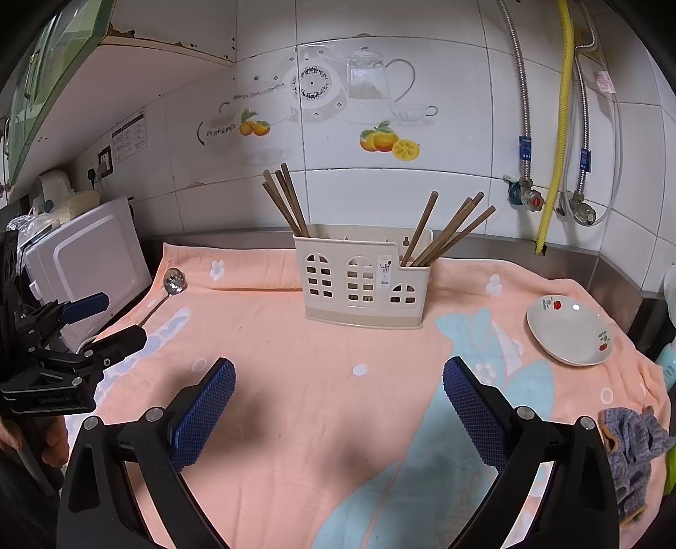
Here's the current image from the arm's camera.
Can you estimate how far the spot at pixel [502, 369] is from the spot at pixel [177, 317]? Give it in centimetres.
Approximately 57 centimetres.
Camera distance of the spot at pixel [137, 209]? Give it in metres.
It's roughly 0.54 metres from the lens.
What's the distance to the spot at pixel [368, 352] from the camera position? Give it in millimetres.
It's 354 millimetres away.
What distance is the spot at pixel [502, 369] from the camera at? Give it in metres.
About 0.30 metres.
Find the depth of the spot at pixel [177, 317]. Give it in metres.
Roughly 0.44 metres.
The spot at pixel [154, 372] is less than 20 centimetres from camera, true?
no
